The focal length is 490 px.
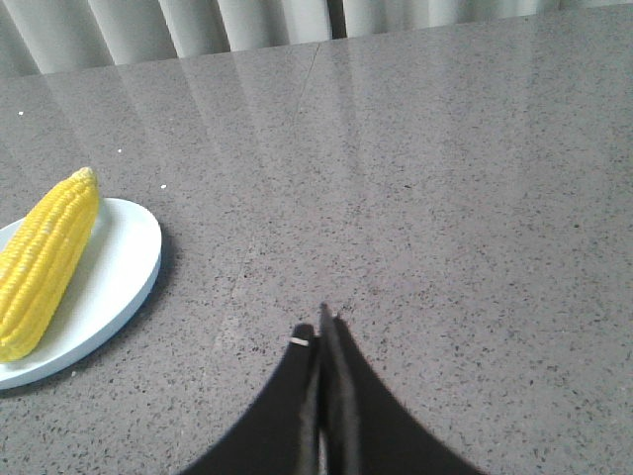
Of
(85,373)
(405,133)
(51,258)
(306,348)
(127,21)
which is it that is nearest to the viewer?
(306,348)

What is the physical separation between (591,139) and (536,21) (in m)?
0.283

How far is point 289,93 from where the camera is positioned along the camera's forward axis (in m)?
0.585

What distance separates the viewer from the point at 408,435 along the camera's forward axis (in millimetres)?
69

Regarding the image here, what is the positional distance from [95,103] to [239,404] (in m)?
0.532

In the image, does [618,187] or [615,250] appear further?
[618,187]

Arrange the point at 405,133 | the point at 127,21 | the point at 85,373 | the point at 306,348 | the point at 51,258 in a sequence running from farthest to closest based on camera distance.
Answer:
the point at 127,21, the point at 405,133, the point at 51,258, the point at 85,373, the point at 306,348

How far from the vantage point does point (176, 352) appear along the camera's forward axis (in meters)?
0.313

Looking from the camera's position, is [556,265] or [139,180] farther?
[139,180]

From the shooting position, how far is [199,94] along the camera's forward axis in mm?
626

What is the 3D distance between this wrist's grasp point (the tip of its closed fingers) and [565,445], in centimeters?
17.7

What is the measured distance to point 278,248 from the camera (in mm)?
372

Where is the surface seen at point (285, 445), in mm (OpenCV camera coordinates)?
(-4, 30, 67)

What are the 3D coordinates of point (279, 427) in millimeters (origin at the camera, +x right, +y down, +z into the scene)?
(-5, 30, 73)

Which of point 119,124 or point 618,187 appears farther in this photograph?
point 119,124

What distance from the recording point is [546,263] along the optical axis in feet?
1.037

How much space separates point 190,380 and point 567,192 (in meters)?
0.296

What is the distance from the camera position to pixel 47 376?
317 mm

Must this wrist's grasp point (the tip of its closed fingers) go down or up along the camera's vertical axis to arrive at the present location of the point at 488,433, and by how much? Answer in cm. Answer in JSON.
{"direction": "down", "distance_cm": 7.0}

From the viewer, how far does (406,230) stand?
0.364 m

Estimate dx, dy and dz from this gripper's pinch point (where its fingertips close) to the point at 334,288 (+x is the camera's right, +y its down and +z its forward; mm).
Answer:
(12, 11, 214)

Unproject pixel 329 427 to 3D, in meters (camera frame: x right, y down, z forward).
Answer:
(0.003, 0.036, 0.088)

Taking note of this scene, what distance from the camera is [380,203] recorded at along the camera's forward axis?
39.4 centimetres

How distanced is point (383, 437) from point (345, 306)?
0.820 feet

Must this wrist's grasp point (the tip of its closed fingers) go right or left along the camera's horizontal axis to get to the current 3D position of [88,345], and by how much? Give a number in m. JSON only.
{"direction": "left", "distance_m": 0.147}

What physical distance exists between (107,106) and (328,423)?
65.3 cm
